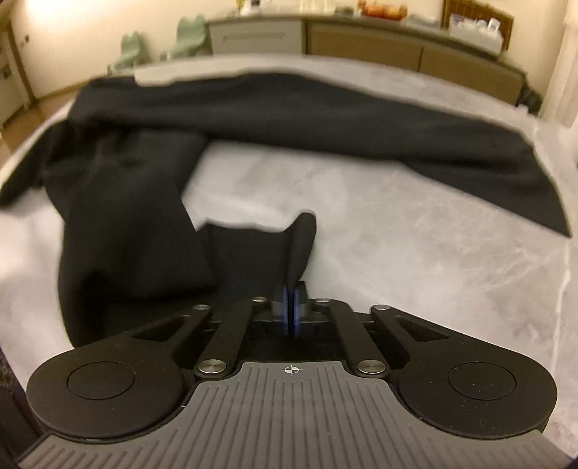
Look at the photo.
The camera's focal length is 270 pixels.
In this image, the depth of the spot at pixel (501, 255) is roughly 21 cm.
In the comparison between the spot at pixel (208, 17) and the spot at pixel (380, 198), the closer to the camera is the spot at pixel (380, 198).
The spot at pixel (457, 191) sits 26 cm from the camera.
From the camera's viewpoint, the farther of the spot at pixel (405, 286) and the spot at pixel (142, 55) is the spot at pixel (142, 55).
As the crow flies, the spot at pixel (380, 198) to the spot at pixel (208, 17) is 208 cm.
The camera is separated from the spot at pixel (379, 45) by 107 cm.
